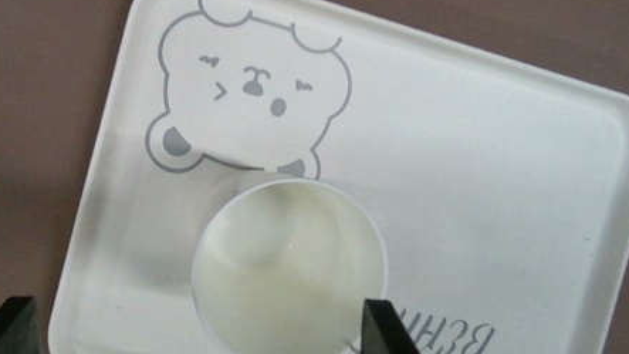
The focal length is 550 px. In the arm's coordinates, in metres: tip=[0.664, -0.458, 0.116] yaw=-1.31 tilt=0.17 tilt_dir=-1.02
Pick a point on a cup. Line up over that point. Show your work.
Cup: at (290, 269)
Where the gripper would land: (189, 285)
Gap right in the picture ~ 0.059 m
Gap up in the picture ~ -0.021 m, after correcting for the viewing angle (in raw pixels, the point is above the landing spot)
Picture right, in the arm's axes = (cos(yaw), sin(yaw)) = (cos(-1.31), sin(-1.31)) = (0.258, -0.966)
Picture up, in the arm's axes = (-sin(yaw), cos(yaw)) = (0.966, 0.258)
Move = gap right * picture right + gap up * picture up = 0.059 * (0.258, -0.966) + (-0.021) * (0.966, 0.258) = (-0.005, -0.062) m
Target = tip + move = (0.664, -0.458) + (-0.005, -0.062) = (0.659, -0.520) m
Distance to move = sqrt((-0.005)**2 + (-0.062)**2) = 0.062 m
Lined up already (within 0.02 m)? 0.062 >= 0.02, so no
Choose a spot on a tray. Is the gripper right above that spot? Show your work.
Tray: at (513, 186)
Where the gripper would land: (189, 285)
Gap right in the picture ~ 0.192 m
Gap up in the picture ~ 0.016 m
Picture right, in the arm's axes = (cos(yaw), sin(yaw)) = (cos(-1.31), sin(-1.31)) = (0.258, -0.966)
Picture up, in the arm's axes = (-sin(yaw), cos(yaw)) = (0.966, 0.258)
Move = gap right * picture right + gap up * picture up = 0.192 * (0.258, -0.966) + 0.016 * (0.966, 0.258) = (0.065, -0.181) m
Target = tip + move = (0.664, -0.458) + (0.065, -0.181) = (0.729, -0.639) m
Distance to move = sqrt(0.065**2 + (-0.181)**2) = 0.192 m
Lined up (within 0.02 m)? 0.192 >= 0.02, so no
